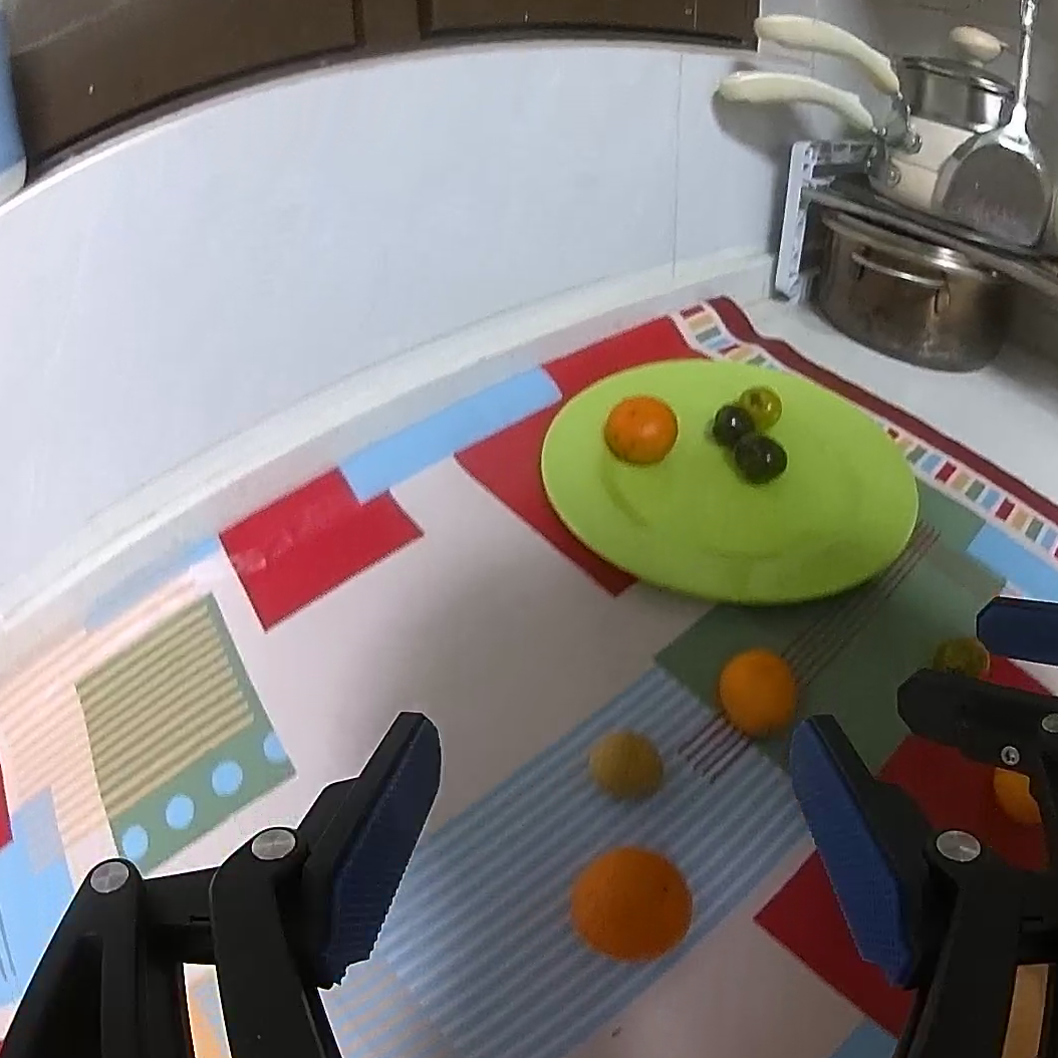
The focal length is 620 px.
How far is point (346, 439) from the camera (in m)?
0.346
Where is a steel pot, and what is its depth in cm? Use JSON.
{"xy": [914, 301], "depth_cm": 43.7}
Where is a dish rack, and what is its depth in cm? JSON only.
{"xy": [825, 170], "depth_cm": 46.2}
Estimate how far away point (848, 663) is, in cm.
27.4
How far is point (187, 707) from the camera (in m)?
0.250
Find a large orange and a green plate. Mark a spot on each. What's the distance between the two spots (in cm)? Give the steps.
Large orange: pixel (759, 682), depth ≈ 23.8 cm
Green plate: pixel (681, 523), depth ≈ 33.2 cm
Difference across the image ≈ 7.2 cm
Depth difference = 33.2 − 23.8 = 9.4 cm
Total distance = √(difference across the image² + depth difference²) = √(7.2² + 9.4²) = 11.8 cm
